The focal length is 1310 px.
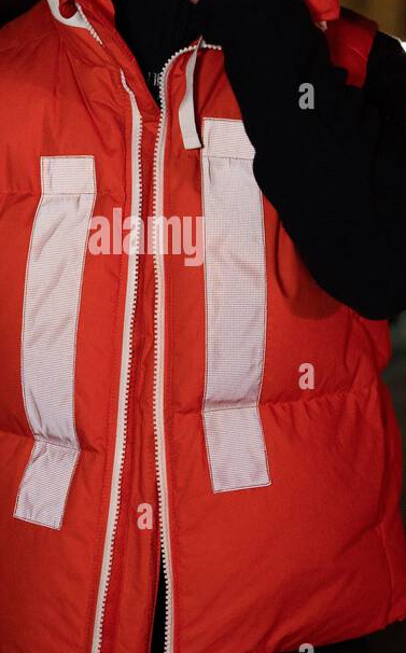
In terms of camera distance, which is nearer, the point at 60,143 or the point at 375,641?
the point at 60,143

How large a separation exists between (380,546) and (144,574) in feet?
1.13

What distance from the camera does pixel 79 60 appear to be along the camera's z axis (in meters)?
1.74

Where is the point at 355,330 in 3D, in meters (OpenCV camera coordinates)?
(0.21, 0.00, 1.79)

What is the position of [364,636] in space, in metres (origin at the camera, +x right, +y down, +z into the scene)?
(0.22, 0.42, 1.80)

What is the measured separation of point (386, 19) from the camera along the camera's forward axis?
30983 millimetres

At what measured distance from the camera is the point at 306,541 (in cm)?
171

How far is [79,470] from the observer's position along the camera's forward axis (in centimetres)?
168

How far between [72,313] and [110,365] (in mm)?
84

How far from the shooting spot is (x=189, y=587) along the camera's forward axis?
5.48 ft

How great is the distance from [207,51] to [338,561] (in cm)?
70

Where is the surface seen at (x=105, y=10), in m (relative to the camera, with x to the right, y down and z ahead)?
(-0.13, -0.43, 1.76)

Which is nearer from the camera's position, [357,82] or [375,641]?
[357,82]

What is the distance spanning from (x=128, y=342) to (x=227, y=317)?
13 cm

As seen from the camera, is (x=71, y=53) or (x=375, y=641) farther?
(x=375, y=641)

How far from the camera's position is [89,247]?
5.50 feet

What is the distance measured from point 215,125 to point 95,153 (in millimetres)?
161

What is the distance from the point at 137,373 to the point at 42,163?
302 mm

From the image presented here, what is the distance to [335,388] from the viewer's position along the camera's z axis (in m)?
1.77

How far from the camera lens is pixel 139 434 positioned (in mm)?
1668

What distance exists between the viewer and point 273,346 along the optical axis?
168 cm
